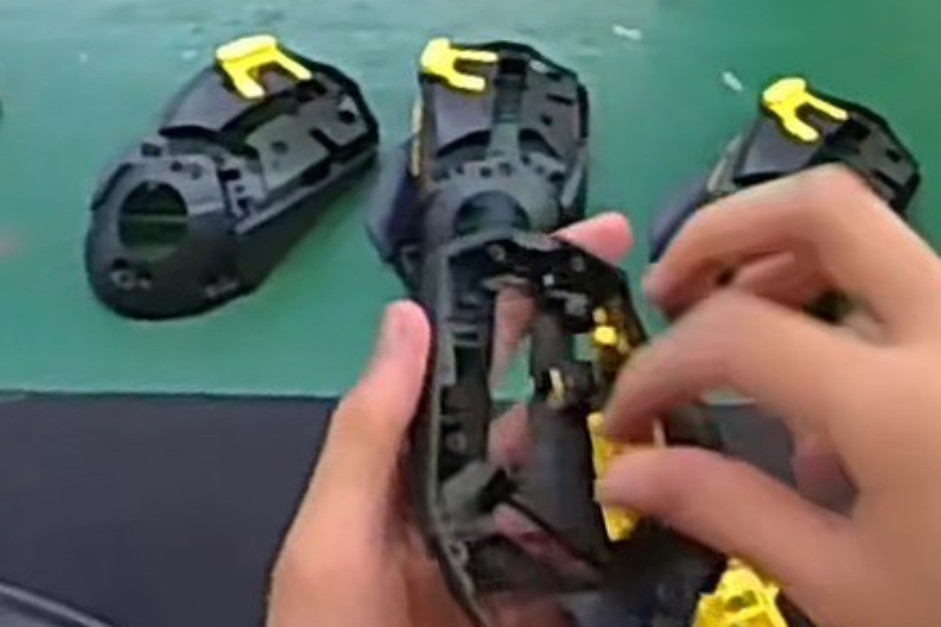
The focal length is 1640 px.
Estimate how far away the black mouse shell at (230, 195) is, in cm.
57.1
